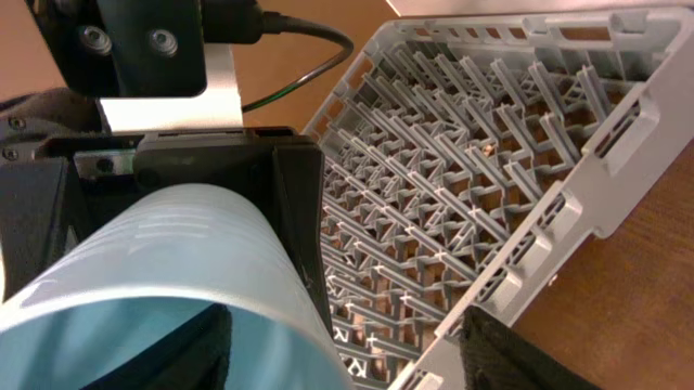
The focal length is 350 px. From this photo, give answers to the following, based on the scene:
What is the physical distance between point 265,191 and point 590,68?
13.20 inches

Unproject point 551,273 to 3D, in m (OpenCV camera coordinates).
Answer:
(0.183, 0.070, 0.309)

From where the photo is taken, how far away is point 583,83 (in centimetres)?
33.0

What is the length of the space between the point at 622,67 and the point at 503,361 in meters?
0.404

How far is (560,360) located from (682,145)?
0.725 ft

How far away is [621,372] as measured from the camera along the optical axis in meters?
0.275

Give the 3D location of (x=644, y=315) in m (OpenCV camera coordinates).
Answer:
(0.242, 0.098, 0.280)

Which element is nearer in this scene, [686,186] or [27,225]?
[27,225]

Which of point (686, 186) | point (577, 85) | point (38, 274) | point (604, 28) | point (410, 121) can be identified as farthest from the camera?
point (410, 121)

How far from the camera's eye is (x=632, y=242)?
0.309m

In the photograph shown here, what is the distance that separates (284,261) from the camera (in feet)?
0.325

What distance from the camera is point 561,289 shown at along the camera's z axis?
331mm

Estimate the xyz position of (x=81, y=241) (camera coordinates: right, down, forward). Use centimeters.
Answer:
(-9.4, 1.7, 12.5)

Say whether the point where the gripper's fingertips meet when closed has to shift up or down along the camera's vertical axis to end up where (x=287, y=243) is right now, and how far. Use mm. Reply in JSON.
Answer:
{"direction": "up", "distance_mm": 19}

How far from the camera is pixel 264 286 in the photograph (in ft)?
0.242

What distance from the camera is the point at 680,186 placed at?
0.304 meters

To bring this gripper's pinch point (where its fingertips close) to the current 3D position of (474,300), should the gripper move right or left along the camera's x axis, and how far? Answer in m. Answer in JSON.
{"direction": "right", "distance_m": 0.110}

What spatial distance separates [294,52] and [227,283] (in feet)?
2.608

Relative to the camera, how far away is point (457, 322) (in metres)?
0.286

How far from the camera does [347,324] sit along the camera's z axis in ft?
1.555

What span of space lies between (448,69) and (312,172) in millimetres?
449

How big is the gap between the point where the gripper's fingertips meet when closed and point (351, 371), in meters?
0.383

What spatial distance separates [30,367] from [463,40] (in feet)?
1.833

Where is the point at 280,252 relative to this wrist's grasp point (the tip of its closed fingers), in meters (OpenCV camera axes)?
(-0.019, -0.018, 0.009)

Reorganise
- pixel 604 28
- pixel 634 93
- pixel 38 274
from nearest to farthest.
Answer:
pixel 38 274
pixel 634 93
pixel 604 28

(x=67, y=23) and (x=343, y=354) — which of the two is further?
(x=343, y=354)

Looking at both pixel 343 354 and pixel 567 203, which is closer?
pixel 567 203
